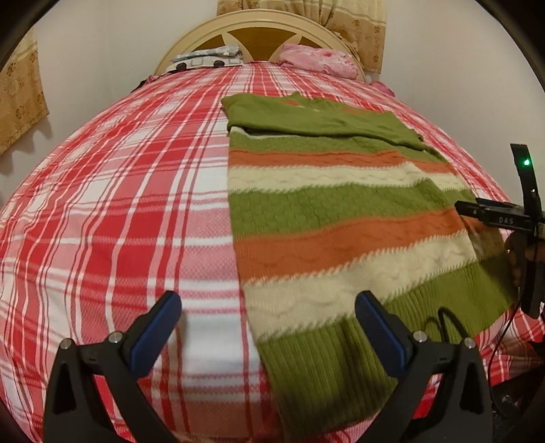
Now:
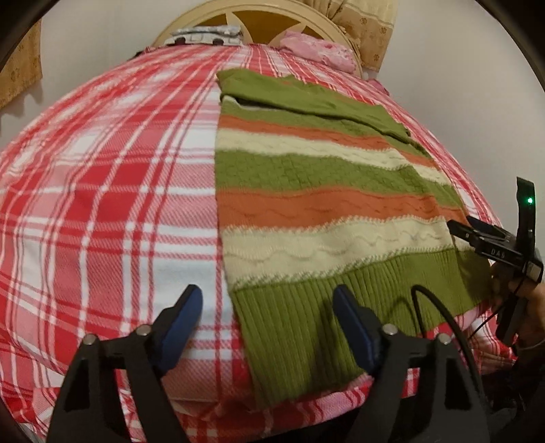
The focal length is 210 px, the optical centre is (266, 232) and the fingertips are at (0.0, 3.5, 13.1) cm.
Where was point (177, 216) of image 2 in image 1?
[197, 270]
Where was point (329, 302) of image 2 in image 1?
[354, 343]
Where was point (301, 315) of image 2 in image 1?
[326, 359]
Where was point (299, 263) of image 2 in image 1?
[322, 309]
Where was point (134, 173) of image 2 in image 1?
[149, 224]
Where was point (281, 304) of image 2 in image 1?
[306, 352]
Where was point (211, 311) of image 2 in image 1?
[238, 360]
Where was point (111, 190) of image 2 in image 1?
[128, 243]
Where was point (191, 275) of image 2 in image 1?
[217, 329]
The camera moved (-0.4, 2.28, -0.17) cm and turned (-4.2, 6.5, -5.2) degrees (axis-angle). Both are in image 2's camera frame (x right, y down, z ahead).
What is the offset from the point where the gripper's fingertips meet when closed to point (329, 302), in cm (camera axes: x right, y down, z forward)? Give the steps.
Same point in image 1: (354, 343)
Lens distortion: too large to triangulate
Estimated depth: about 12.5 cm
Right of the camera: about 4.1 cm
Down from the camera: about 4.5 cm
Offset = (right, down, depth) - fingertips = (4.1, 4.5, 12.5) - (0.0, 3.5, 13.1) = (4.1, 1.0, -0.6) cm
Between the fingers? maybe
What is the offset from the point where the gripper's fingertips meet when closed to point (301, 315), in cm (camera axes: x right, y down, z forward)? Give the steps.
Same point in image 1: (326, 359)
Lens distortion: too large to triangulate
Estimated depth: about 12.0 cm
Right of the camera: about 2.1 cm
Down from the camera: about 5.0 cm
Offset = (right, down, depth) - fingertips = (2.1, 5.0, 12.0) - (0.0, 3.5, 13.1) = (2.1, 1.5, -1.1) cm
Between the fingers? maybe
